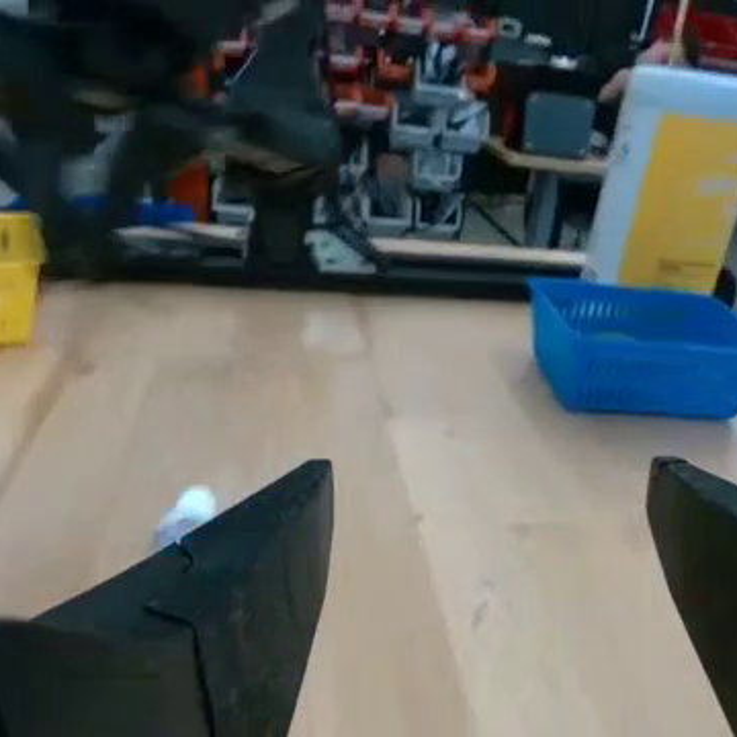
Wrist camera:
[request] Which way, and how far, should the hand shift sideways to be centered on the blue tray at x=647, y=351? (Unit: millimetres) Answer in a sentence.
[reply] I need to move sideways to line up with the blue tray, and the move is 128 millimetres right.
[request] Would the gripper still be short of the blue tray after advancing 140 millimetres in the direction it points?
[reply] Yes
